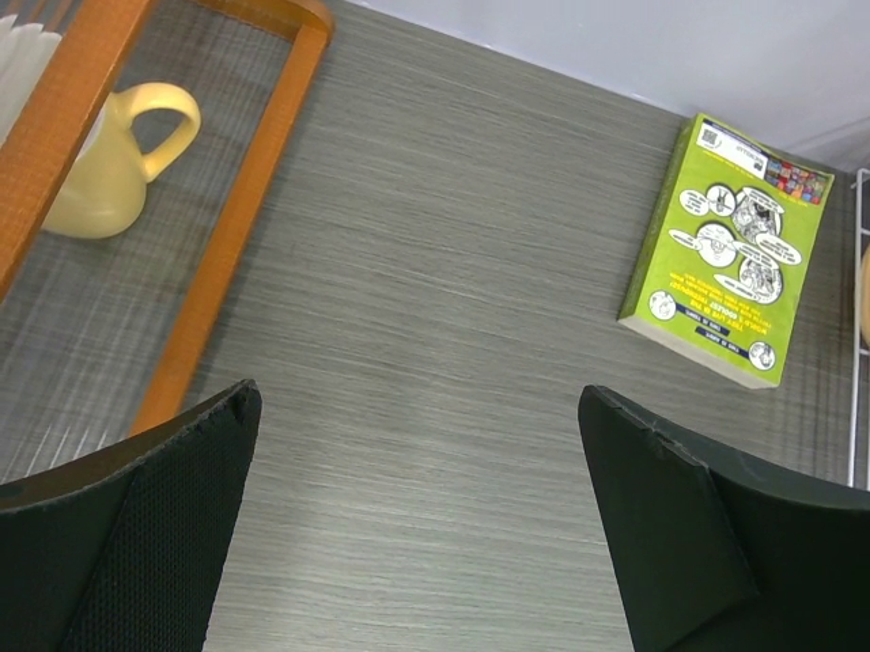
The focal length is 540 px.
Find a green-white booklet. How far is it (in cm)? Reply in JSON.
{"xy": [717, 281], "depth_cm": 41.4}
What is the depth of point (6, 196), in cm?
19.1
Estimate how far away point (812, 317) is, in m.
0.46
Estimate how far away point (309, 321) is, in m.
0.36
